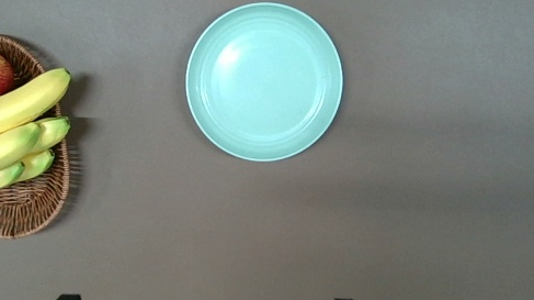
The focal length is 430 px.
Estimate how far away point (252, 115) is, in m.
0.57
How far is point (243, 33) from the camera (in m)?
0.54
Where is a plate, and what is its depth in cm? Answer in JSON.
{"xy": [264, 79], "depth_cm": 55.7}
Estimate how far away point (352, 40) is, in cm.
54.5
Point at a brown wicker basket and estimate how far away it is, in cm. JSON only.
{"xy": [15, 211], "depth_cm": 60.2}
